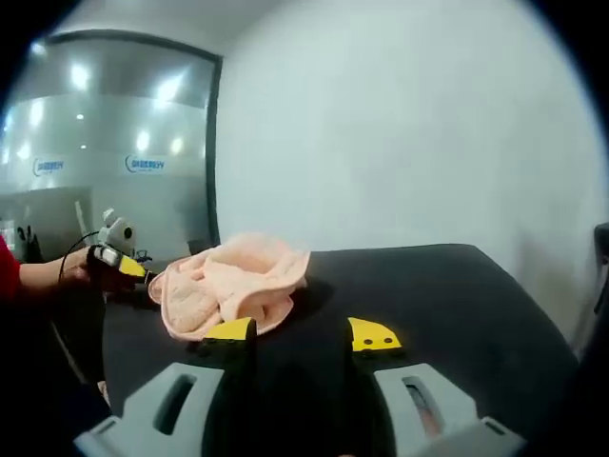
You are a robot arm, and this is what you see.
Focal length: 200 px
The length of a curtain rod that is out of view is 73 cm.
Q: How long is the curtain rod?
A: The curtain rod is 73 cm long.
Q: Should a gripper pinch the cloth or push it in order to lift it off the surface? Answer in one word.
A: Pinch
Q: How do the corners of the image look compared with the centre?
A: The corners are dark, while the centre is much brighter.
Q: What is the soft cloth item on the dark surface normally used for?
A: It is normally used for wiping or drying things.
Q: How far away from the viewer does the spot at pixel (442, 109) sit (inches)? Roughly is fine.
A: 16
Q: Assess if the table at pixel (447, 287) is at a larger distance from the camera than the spot at pixel (223, 91). Answer yes or no.
A: No
